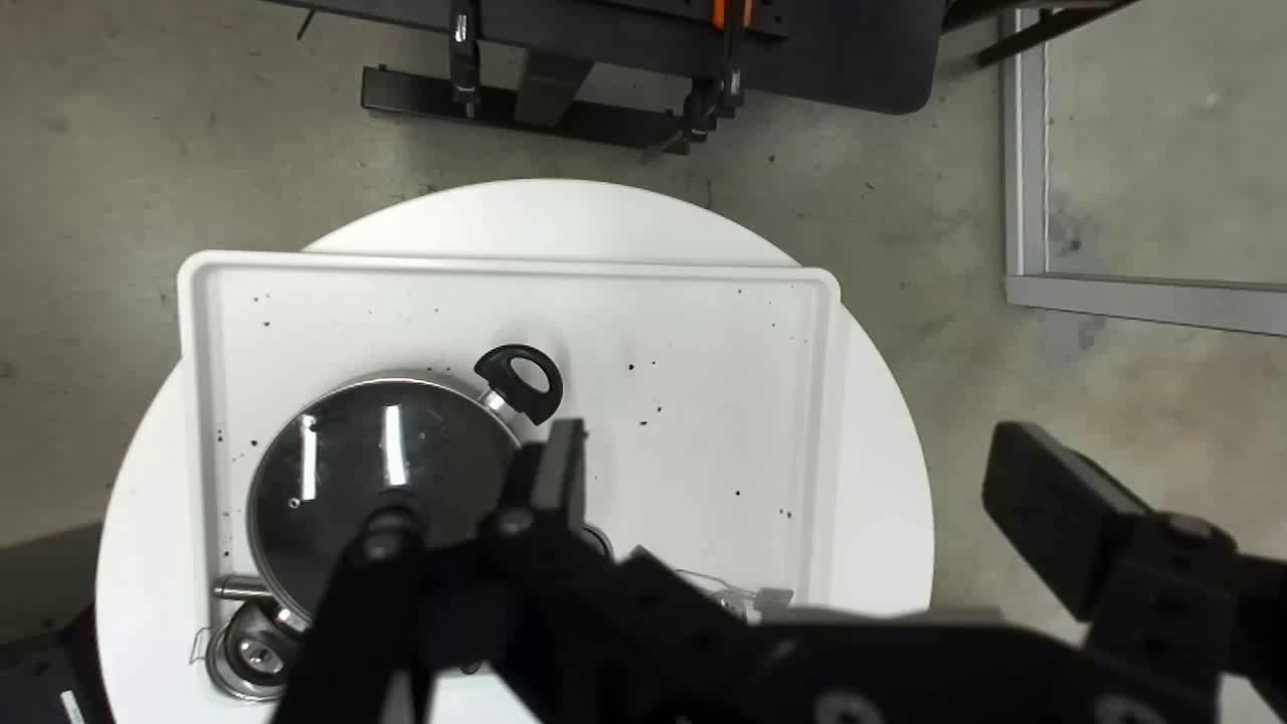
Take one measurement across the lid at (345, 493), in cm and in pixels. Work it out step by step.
Physical size ≈ 24.1 cm
Edges: (249, 543), (495, 416)
Size in pixels = √((495 − 249)² + (543 − 416)²) = 277 px
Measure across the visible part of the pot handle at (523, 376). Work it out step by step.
Physical size ≈ 8.0 cm
Edges: (494, 349), (557, 407)
Size in pixels = √((557 − 494)² + (407 − 349)²) = 86 px
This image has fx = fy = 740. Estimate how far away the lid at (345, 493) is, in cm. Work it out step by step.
Distance from the camera = focal length × physical size / size in pixels = 740 × 24.1 / 277 = 64.4 cm
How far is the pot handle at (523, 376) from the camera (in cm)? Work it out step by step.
Distance from the camera = focal length × physical size / size in pixels = 740 × 8.0 / 86 = 68.8 cm
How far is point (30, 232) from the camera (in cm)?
140.6
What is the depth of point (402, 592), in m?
0.10
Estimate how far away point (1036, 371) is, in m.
1.89
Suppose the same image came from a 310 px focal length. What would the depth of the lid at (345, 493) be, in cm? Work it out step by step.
Distance from the camera = focal length × physical size / size in pixels = 310 × 24.1 / 277 = 27.0 cm
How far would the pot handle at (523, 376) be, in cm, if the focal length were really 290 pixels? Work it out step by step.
Distance from the camera = focal length × physical size / size in pixels = 290 × 8.0 / 86 = 27.0 cm
